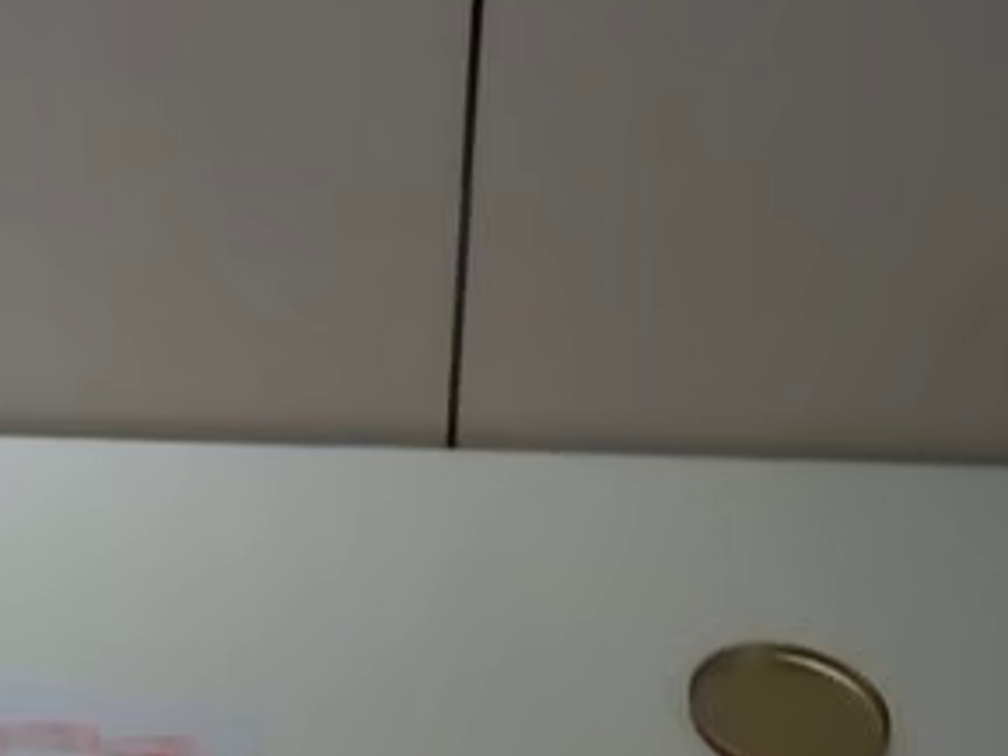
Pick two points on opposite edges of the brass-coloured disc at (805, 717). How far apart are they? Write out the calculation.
True span ≈ 6.2 cm
Endpoints: (692, 689), (886, 738)
Span in pixels = √((886 − 692)² + (738 − 689)²) = 200 px
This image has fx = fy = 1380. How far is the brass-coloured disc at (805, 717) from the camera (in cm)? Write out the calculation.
Distance = focal length × true span / span in pixels = 1380 × 6.2 / 200 = 42.8 cm
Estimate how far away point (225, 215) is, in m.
0.536
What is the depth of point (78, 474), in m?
0.565
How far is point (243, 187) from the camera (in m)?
0.528
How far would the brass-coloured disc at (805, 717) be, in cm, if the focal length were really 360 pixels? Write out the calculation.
Distance = focal length × true span / span in pixels = 360 × 6.2 / 200 = 11.2 cm
